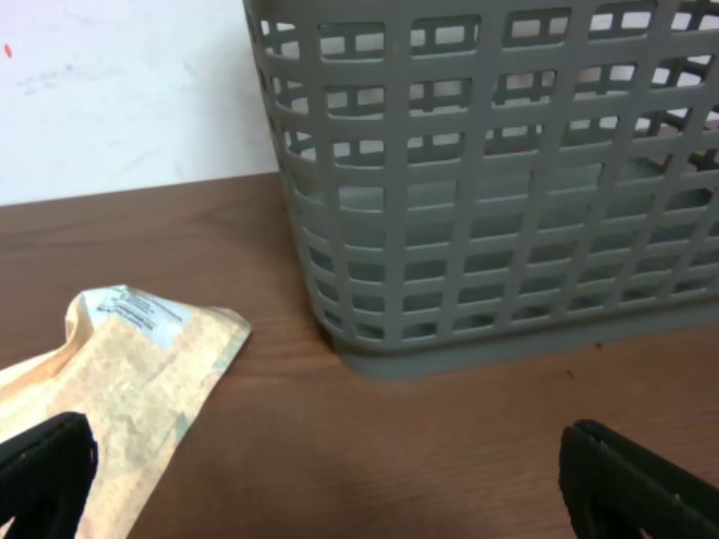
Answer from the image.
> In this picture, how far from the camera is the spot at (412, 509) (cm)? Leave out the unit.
25.3
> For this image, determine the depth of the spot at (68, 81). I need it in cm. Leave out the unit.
49.7
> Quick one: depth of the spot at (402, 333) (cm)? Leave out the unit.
28.5
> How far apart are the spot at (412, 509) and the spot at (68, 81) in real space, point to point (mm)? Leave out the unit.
530
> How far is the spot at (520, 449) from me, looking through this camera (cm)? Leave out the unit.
28.3
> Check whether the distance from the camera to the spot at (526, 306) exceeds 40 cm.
no
